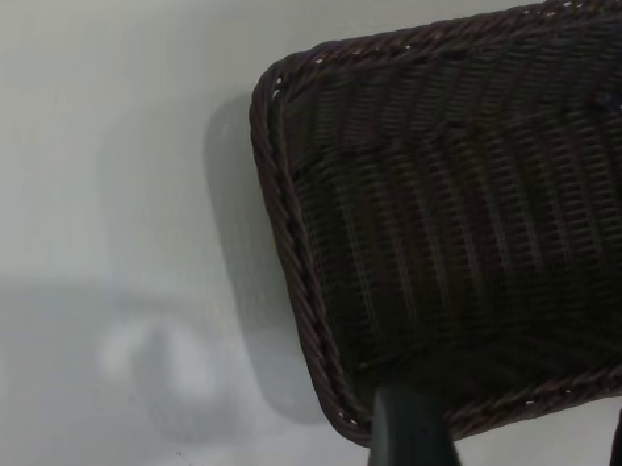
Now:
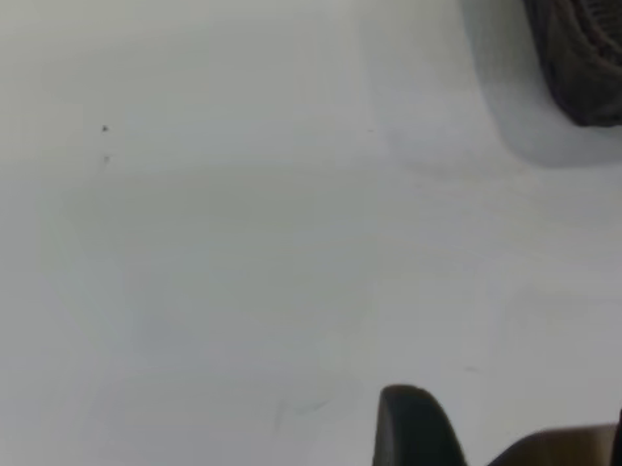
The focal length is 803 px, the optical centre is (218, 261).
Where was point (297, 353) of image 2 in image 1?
out of view
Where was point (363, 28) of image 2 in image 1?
[117, 273]
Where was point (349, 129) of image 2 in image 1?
[105, 401]
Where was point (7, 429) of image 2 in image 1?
out of view
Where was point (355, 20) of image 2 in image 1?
[108, 263]
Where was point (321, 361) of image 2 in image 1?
out of view
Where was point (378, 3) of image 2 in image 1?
[132, 241]
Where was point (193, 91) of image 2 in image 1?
out of view
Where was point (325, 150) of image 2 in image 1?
[80, 429]
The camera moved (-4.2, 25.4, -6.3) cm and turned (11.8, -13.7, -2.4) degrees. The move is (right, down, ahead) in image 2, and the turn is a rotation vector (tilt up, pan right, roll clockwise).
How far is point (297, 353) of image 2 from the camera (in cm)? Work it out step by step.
Match in image 1: out of view, so can't triangulate
Depth ≈ 45.4 cm
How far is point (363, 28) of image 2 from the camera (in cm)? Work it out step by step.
Match in image 1: (117, 273)
Lens distortion: small
Corrected for the turn = (117, 273) rotated by (-11.8, 13.7, 2.4) degrees = (306, 442)
Disparity in y = 442 − 28 = 414 px
Pixels from centre = 442 − 261 = 181 px
Depth = (focal length × move down − pixels from centre × move ahead) / disparity = (803 × 25.4 − 181 × (-6.3)) / 414 = (20396.2 − (-1140.3)) / 414 = 21536.5 / 414 = 52.0 cm
